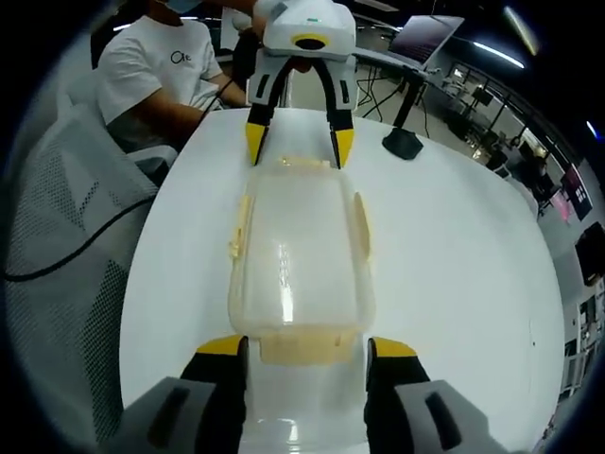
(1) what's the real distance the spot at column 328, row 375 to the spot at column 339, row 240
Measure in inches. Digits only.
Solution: 4.5
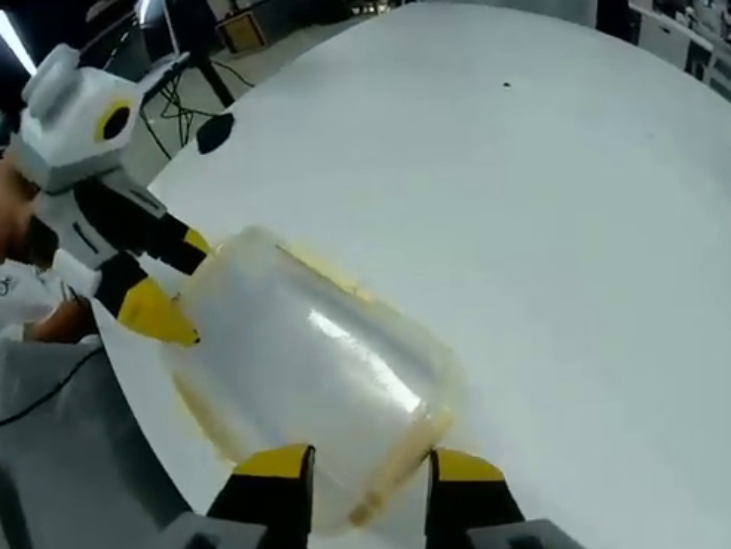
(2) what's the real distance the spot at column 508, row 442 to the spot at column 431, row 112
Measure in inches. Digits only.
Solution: 13.7
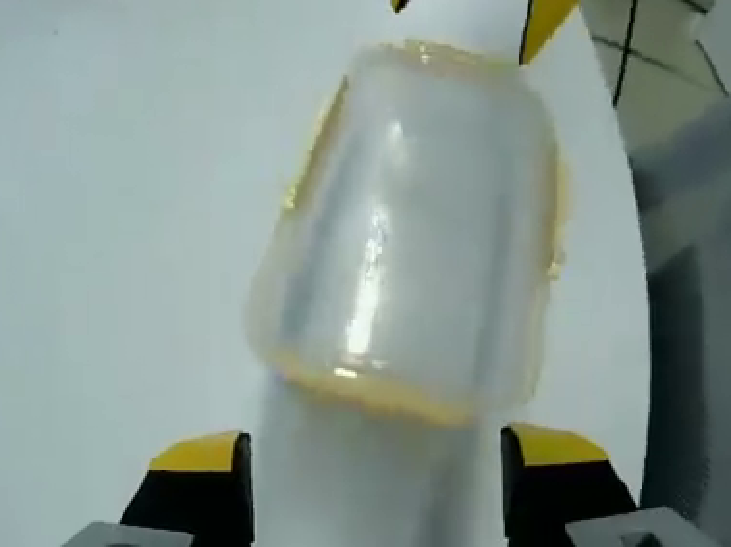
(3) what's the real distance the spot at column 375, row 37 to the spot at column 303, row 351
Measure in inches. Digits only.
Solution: 10.2
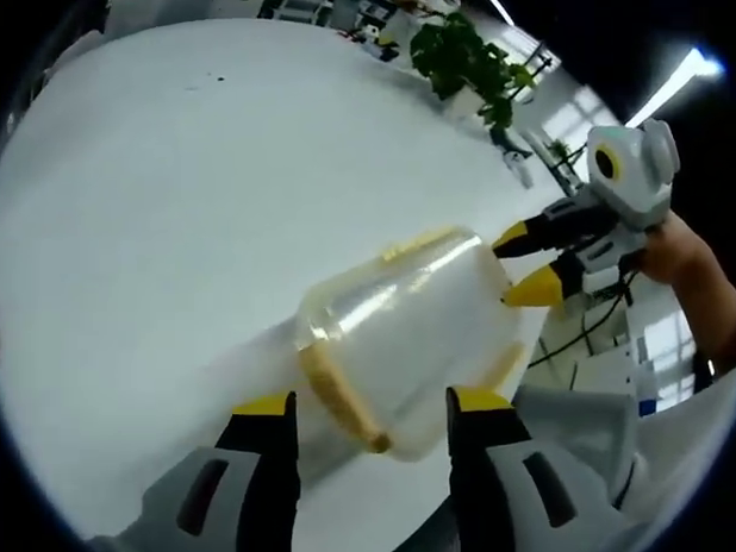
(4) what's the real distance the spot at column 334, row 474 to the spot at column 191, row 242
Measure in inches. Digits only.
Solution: 8.0
